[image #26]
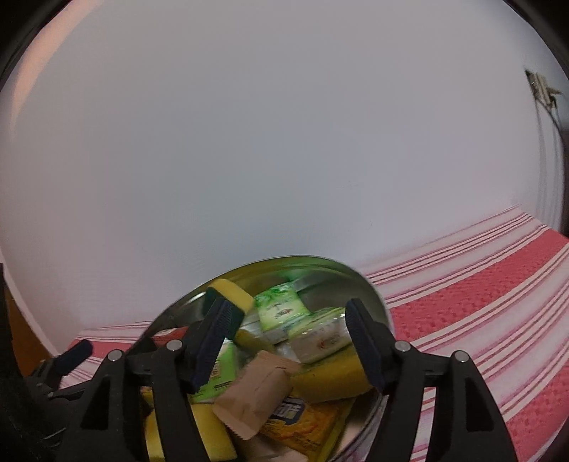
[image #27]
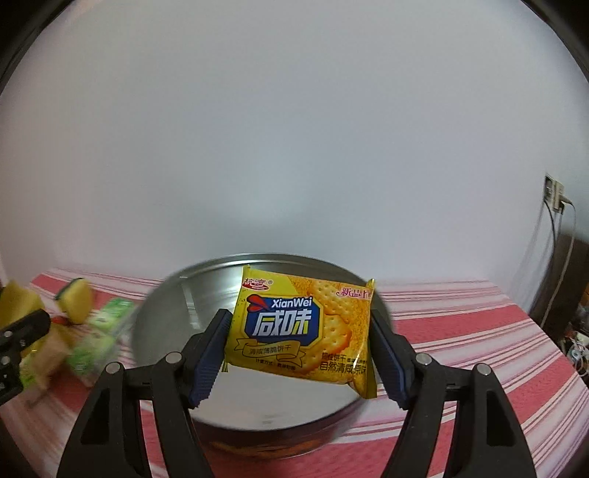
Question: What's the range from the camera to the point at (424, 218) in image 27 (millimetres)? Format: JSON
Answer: {"estimate_mm": 294}

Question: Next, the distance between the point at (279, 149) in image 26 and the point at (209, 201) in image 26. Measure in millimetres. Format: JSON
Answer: {"estimate_mm": 96}

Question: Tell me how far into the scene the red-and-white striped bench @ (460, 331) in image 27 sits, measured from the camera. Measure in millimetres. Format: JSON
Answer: {"estimate_mm": 251}

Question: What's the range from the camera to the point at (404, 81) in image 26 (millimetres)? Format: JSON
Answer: {"estimate_mm": 170}

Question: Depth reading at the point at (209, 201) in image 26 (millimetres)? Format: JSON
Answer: {"estimate_mm": 235}

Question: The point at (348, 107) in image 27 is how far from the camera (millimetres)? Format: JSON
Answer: {"estimate_mm": 239}

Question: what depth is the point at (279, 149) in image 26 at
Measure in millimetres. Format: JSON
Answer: {"estimate_mm": 212}

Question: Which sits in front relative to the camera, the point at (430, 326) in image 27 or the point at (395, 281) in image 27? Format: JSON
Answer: {"estimate": "point at (430, 326) in image 27"}

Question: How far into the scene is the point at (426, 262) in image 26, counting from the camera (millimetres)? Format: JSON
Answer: {"estimate_mm": 193}

